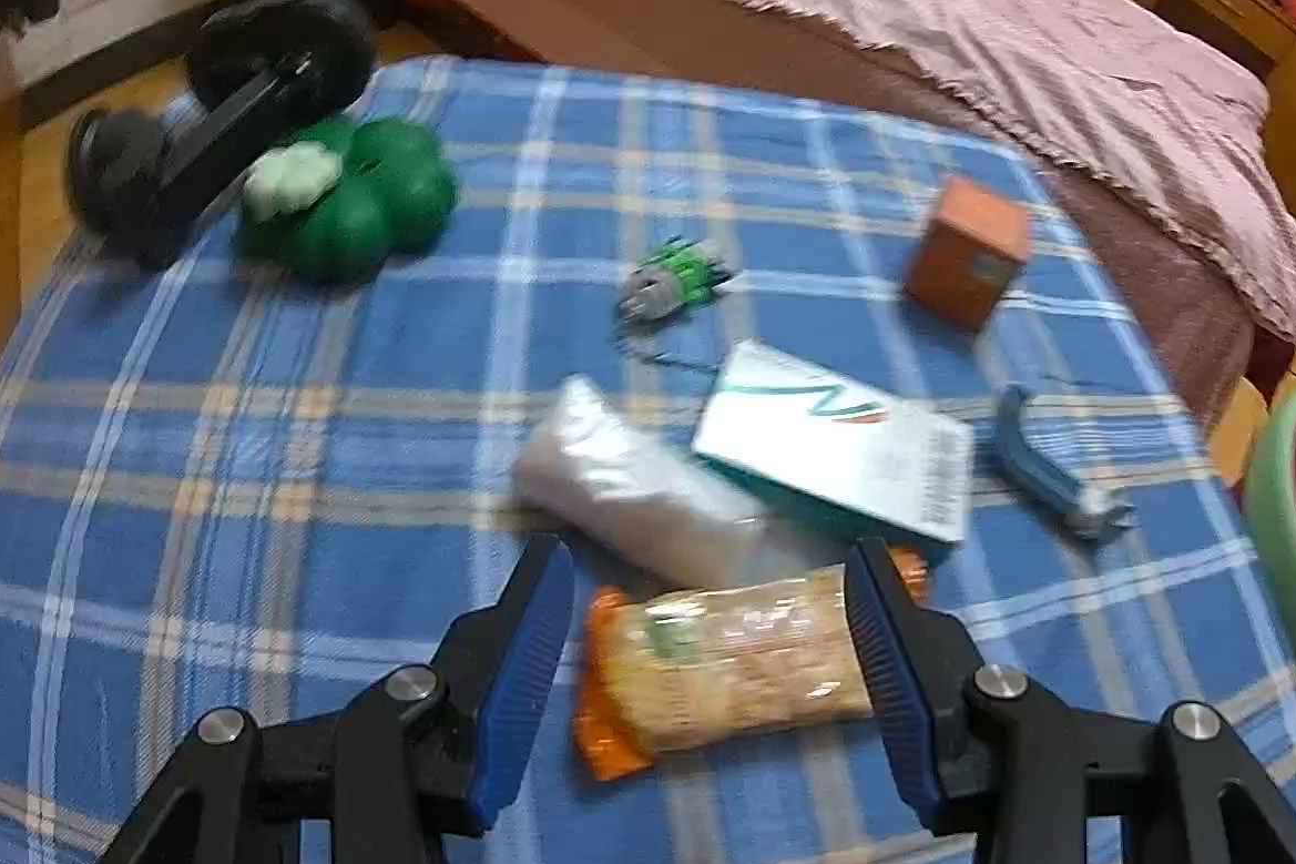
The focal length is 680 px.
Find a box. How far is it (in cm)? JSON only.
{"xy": [850, 457], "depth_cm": 20.8}
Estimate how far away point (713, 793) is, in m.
0.154
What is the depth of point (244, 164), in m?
0.236
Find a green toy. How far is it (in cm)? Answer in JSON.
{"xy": [346, 196], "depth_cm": 22.4}
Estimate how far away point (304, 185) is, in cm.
20.9
